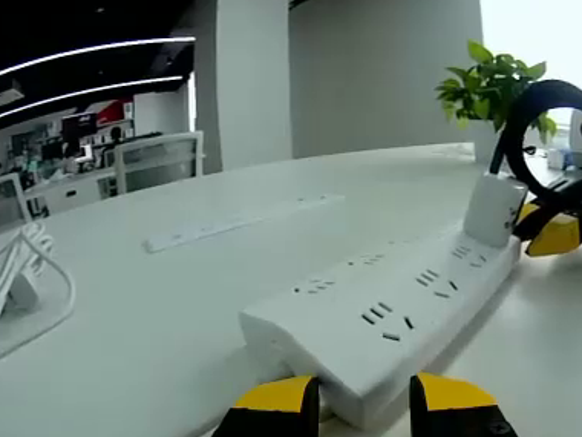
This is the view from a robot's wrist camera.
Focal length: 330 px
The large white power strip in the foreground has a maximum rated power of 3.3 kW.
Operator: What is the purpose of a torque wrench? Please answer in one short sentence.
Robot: A torque wrench is used to tighten a fastener to a specified torque.
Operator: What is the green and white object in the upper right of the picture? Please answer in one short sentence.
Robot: It is a leafy green plant in a white pot.
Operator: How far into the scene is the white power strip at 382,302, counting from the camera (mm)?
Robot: 136
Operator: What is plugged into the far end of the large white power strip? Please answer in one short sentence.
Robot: A white plug-in adapter is plugged into the far end of the power strip.
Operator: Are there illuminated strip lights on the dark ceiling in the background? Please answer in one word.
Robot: Yes
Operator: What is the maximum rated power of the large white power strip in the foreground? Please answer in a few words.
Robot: 3.3 kW
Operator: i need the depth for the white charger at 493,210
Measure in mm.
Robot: 179
